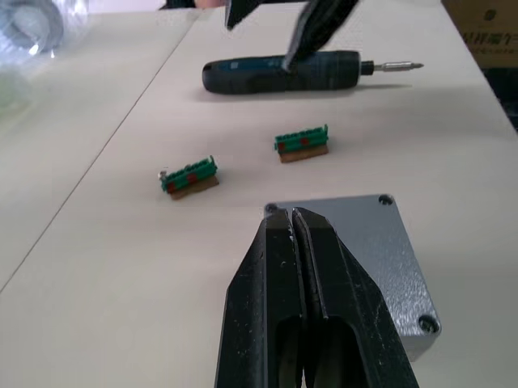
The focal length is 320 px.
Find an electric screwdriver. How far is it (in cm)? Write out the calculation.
Pixel: (328, 70)
Endpoints: (202, 77), (423, 65)
Apparent size = sqrt((423 - 202)**2 + (77 - 65)**2) = 221 px
Real size ~ 24.2 cm
Distance = focal length * real size / apparent size = 320 * 24.2 / 221 = 35.0 cm
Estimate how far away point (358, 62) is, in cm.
32.7
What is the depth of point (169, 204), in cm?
26.8
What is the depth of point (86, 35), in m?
0.548
